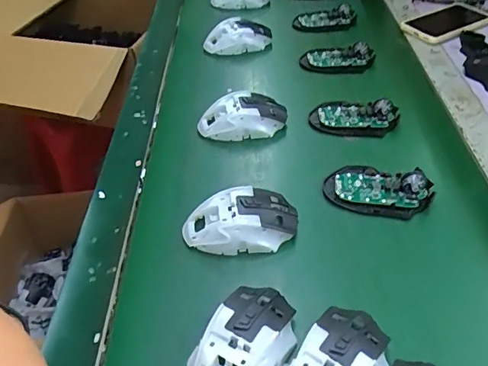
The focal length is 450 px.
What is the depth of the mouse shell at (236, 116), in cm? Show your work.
Edge pixels: (200, 118), (287, 118)
Physical size ≈ 11.5 cm
Size in pixels = 287 − 200 = 87 px
Distance = focal length × physical size ÷ size in pixels = 450 × 11.5 ÷ 87 = 59.5 cm
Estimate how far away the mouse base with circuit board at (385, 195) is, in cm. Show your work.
Edge pixels: (322, 190), (435, 194)
Physical size ≈ 12.6 cm
Size in pixels = √((435 − 322)² + (194 − 190)²) = 113 px
Distance = focal length × physical size ÷ size in pixels = 450 × 12.6 ÷ 113 = 50.2 cm
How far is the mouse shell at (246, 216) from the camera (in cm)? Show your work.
Edge pixels: (182, 227), (297, 218)
Physical size ≈ 12.0 cm
Size in pixels = √((297 − 182)² + (227 − 218)²) = 115 px
Distance = focal length × physical size ÷ size in pixels = 450 × 12.0 ÷ 115 = 47.0 cm
